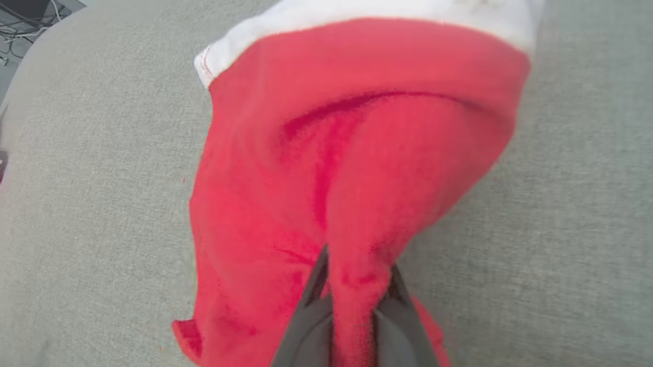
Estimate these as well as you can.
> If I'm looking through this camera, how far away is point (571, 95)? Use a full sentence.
The range from the camera to point (571, 95) is 5.3 in.
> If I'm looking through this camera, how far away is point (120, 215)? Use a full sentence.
The range from the camera to point (120, 215) is 10.0 in.
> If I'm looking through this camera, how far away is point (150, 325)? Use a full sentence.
The range from the camera to point (150, 325) is 8.3 in.
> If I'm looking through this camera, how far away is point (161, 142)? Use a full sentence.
The range from the camera to point (161, 142) is 10.1 in.
